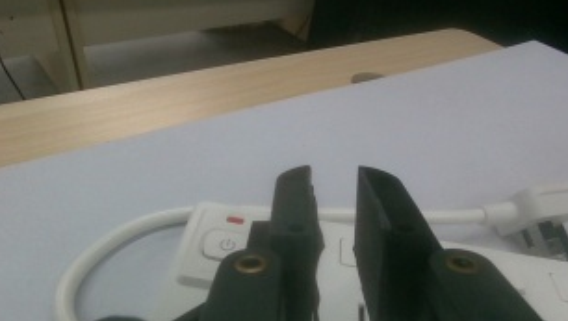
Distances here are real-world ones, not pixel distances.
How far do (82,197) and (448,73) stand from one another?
32.4 cm

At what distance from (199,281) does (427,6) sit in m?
1.166

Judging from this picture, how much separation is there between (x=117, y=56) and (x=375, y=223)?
1716 millimetres

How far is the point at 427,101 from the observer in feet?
1.059

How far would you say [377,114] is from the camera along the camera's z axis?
296 millimetres

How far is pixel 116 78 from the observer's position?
1.476 meters

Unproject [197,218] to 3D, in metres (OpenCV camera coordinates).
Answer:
(-0.035, 0.023, 0.163)

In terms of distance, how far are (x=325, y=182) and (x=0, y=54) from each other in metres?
1.242

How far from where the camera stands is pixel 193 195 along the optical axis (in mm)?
205

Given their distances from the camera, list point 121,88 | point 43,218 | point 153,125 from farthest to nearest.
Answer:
1. point 121,88
2. point 153,125
3. point 43,218

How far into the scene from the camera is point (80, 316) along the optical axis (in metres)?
0.149

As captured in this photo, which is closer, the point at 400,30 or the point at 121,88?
the point at 121,88

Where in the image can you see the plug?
(542, 208)

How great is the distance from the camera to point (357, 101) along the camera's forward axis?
1.008 feet

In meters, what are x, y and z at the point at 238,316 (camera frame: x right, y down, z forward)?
(-0.007, 0.023, 0.058)

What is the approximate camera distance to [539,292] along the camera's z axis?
154 mm

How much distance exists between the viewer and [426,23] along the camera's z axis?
3.721 ft

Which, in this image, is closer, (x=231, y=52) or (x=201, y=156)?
(x=201, y=156)
